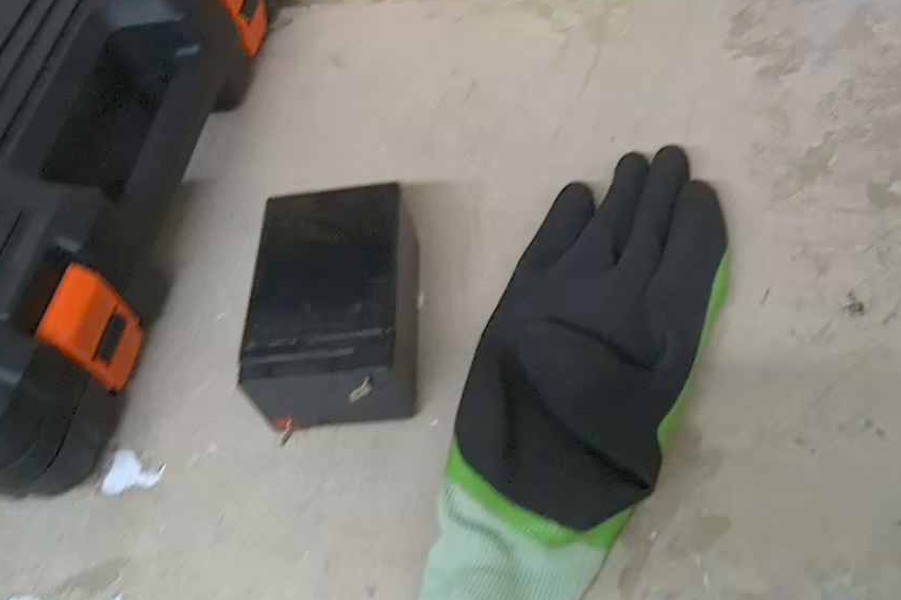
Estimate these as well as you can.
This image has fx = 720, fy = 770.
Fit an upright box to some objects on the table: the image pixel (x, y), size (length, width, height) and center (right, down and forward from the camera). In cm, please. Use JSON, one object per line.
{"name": "black rectangular box", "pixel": [330, 335], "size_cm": [9.9, 7.3, 4.9], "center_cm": [-4.9, 1.0, 34.3]}

